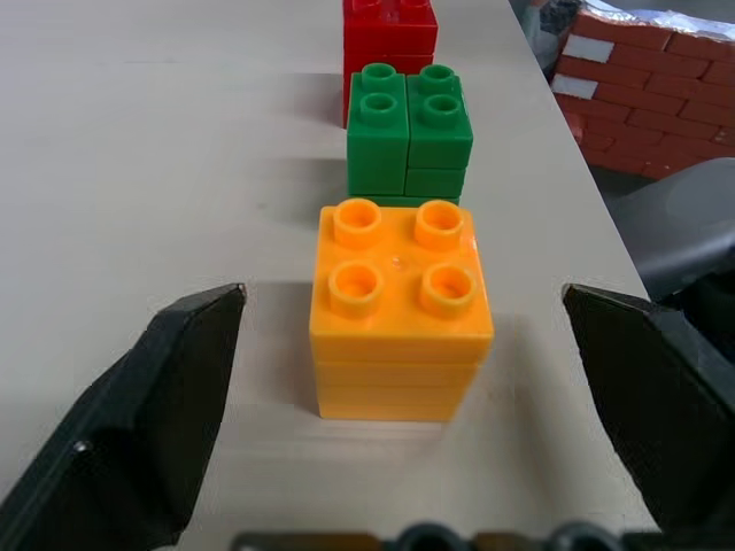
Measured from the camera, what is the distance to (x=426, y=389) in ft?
0.290

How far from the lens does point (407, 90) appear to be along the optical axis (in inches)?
4.90

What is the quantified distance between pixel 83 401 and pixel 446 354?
0.056m

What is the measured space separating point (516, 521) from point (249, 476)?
0.054 meters

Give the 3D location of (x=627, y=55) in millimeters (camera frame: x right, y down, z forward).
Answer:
(596, -505, 1016)

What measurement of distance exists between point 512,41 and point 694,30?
1.048 m

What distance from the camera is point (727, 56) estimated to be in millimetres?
969

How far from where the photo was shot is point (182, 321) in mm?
74

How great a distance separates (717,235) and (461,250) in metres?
0.321

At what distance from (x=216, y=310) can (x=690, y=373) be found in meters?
0.079

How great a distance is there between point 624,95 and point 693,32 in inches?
6.86

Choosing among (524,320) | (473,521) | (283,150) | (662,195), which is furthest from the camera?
(662,195)

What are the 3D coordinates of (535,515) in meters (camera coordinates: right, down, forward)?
(0.034, 0.048, 0.090)

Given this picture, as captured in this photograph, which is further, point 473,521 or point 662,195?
point 662,195

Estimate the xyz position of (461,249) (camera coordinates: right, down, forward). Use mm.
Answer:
(18, -5, 87)

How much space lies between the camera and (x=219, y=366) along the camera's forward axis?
3.36 inches

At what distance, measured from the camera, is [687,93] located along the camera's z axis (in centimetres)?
105.1

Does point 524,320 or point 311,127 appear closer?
point 524,320

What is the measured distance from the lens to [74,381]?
0.333ft

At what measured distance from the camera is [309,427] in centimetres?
9.9

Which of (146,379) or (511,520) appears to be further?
(511,520)

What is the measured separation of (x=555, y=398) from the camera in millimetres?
106

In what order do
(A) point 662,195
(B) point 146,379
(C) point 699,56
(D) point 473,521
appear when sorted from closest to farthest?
(B) point 146,379 < (D) point 473,521 < (A) point 662,195 < (C) point 699,56
